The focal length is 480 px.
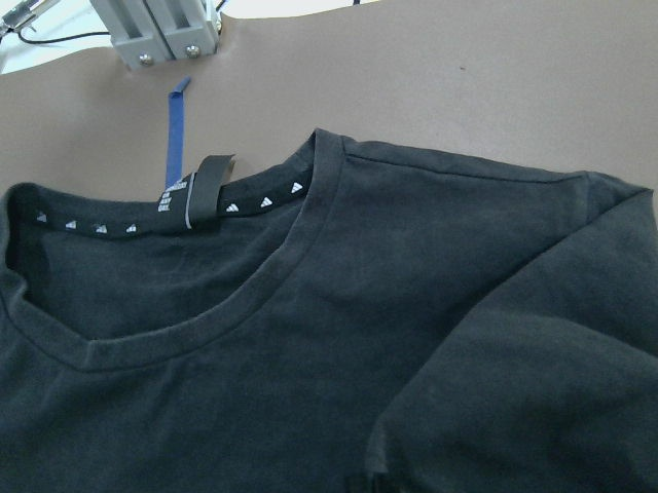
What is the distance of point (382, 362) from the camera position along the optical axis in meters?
0.219

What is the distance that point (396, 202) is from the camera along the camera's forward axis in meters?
0.256

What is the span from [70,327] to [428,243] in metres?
0.191

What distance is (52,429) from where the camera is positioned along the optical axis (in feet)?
0.728

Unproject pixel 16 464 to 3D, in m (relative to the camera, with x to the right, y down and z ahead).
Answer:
(-0.144, 0.101, 0.217)

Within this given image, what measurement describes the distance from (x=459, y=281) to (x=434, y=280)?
1.2 centimetres

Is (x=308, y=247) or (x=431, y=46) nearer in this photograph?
(x=308, y=247)

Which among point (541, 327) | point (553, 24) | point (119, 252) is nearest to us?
point (541, 327)

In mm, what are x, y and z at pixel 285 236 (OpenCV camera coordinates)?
(-24, -4, 255)

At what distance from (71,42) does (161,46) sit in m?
0.291

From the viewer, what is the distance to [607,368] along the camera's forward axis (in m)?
0.187

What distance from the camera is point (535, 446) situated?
184mm

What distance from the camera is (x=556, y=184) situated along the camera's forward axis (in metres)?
0.243

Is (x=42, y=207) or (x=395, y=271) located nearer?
(x=395, y=271)

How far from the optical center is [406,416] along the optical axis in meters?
0.190

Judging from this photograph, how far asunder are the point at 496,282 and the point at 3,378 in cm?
24.7

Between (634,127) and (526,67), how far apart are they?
0.072 meters

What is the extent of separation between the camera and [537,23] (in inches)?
12.16

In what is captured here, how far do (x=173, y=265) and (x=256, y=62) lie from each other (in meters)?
0.154

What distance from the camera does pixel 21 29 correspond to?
511mm

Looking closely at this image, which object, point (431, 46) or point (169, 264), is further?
point (431, 46)

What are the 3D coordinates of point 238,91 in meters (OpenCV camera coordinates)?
(-0.061, -0.101, 0.313)

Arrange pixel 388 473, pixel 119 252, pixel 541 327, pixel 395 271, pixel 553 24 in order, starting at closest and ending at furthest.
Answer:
pixel 388 473 → pixel 541 327 → pixel 395 271 → pixel 119 252 → pixel 553 24
